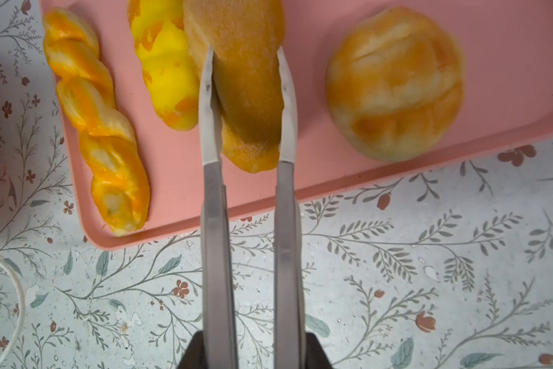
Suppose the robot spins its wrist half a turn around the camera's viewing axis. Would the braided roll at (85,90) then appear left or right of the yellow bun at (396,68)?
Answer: Right.
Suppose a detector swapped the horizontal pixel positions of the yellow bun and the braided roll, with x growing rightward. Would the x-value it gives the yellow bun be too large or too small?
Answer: Too small.
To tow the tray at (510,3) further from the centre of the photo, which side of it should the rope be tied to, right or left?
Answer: Right.
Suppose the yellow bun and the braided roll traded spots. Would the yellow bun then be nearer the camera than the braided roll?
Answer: No.
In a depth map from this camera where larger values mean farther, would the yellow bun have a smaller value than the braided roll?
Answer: Yes.
